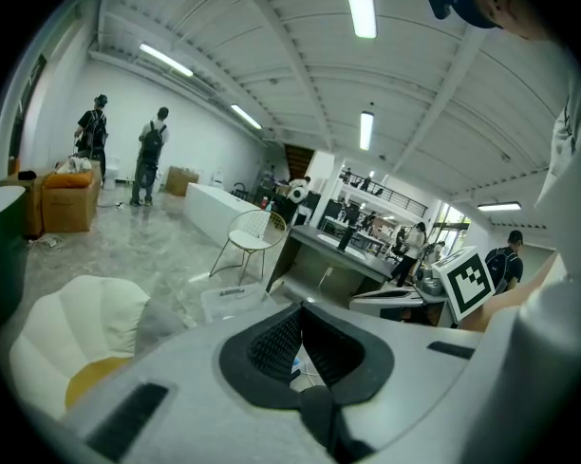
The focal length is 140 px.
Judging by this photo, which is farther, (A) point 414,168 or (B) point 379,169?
(B) point 379,169

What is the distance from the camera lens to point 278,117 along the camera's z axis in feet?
11.111

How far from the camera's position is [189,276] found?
3.718ft

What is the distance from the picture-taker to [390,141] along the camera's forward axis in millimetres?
2353

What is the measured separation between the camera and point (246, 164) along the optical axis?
211.21 inches

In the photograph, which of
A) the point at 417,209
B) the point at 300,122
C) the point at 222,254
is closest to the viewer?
the point at 222,254

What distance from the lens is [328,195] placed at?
4.111 meters

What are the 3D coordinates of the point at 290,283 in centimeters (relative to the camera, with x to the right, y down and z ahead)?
(0.3, 49.6, 133.9)

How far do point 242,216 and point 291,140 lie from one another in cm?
390.4

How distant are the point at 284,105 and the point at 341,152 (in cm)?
206.1

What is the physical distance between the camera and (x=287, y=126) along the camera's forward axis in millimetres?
3578

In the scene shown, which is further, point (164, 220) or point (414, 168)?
point (414, 168)

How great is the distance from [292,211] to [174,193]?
123.42 inches

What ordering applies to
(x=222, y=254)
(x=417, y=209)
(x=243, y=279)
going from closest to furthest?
(x=243, y=279) → (x=222, y=254) → (x=417, y=209)

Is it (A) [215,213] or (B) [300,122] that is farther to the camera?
(B) [300,122]

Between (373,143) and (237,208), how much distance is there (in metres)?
3.359

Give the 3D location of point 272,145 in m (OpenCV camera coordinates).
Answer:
(-0.761, -3.634, 5.483)

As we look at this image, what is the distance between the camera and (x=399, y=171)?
3179 millimetres

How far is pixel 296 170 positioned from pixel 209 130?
11.294 feet

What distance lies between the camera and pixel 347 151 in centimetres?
369.6

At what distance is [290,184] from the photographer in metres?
3.535

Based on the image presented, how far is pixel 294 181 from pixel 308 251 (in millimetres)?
2474

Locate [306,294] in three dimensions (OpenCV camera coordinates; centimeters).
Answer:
(14.2, 58.0, 125.6)
